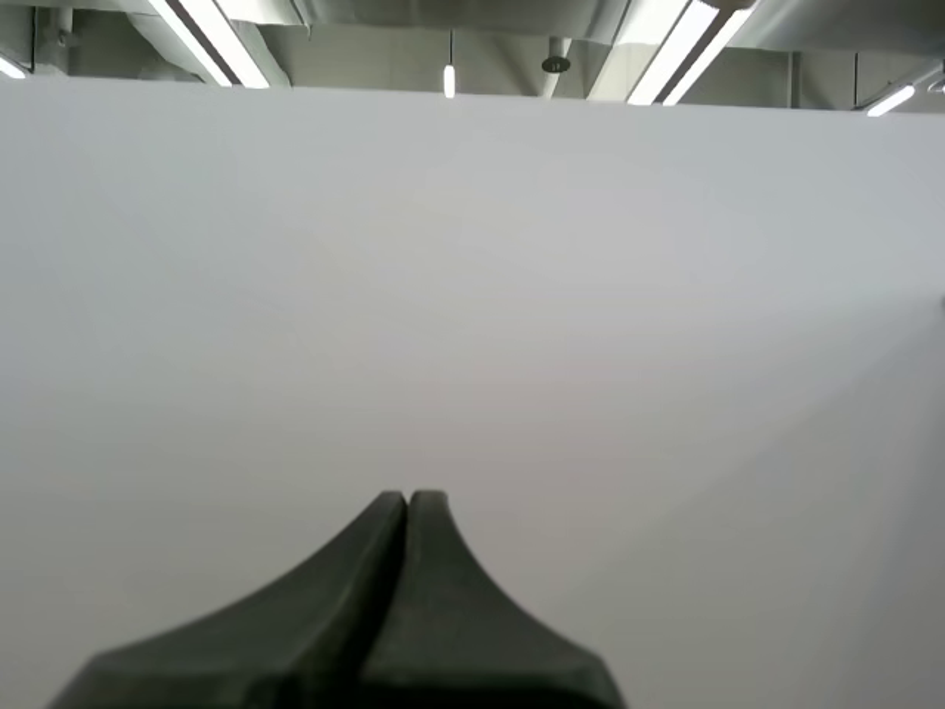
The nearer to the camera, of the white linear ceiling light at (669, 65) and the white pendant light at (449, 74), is the white linear ceiling light.
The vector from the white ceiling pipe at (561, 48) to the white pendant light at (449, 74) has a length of 63.2 cm.
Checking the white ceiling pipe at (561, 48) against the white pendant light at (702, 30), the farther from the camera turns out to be the white ceiling pipe.
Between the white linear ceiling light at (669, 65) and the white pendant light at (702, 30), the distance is 23.6 cm.
